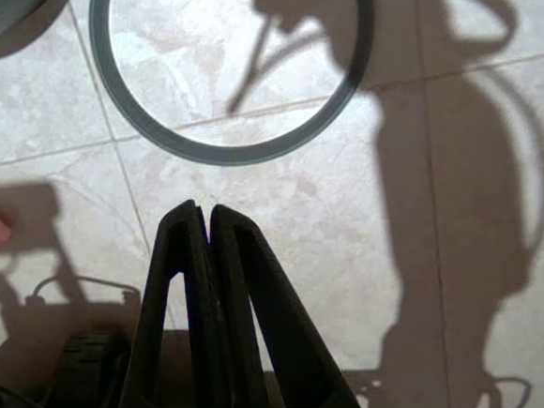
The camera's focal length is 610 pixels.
Let me know the depth of the spot at pixel (349, 336). Report lengths in millimetres. Reply in plain English. -> Looks like 719mm.
which one is more distant the spot at pixel (26, 78) or the spot at pixel (358, 360)
Reply in plain English. -> Looks like the spot at pixel (358, 360).
Roughly how far is the spot at pixel (25, 272) from the spot at pixel (26, 78) in the actual scene (millimetres)? Reply in plain English. -> Around 244mm, point to point.
How far off is the spot at pixel (168, 169) from whoever took this picture (millimetres)? Reply in plain English. -> Around 637mm.
Determine whether the spot at pixel (25, 272) is positioned at a distance of less than 910mm from the camera. (Y/N) -> Y
